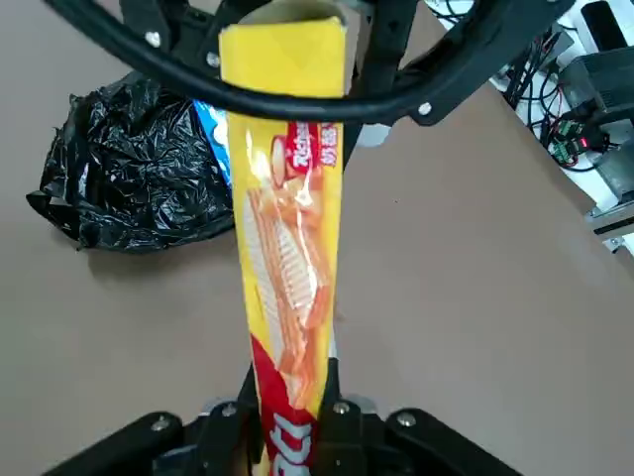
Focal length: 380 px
[request] Along the viewing direction, how far away is pixel x=168, y=323? Roughly is fine.
[reply] approx. 53 cm
[request] From where this photo was taken, how far away is pixel x=352, y=343? Roughly is fine.
[reply] approx. 56 cm
[request] Checking: how far is pixel x=520, y=365 from my camera right now? Roughly is fine.
[reply] approx. 58 cm
